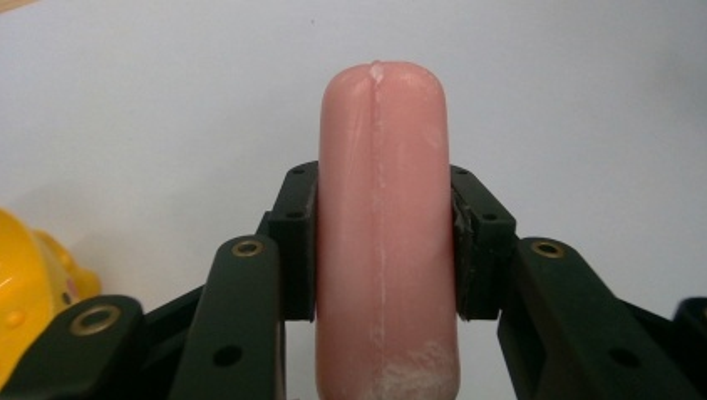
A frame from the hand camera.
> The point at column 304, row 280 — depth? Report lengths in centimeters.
8.2 centimeters
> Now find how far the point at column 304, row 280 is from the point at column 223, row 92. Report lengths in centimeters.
21.7 centimeters
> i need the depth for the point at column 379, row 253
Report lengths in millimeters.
78 millimeters
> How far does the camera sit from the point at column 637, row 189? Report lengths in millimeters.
249 millimeters
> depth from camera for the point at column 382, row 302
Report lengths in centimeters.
7.6 centimeters
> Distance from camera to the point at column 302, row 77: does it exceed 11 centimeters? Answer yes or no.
yes
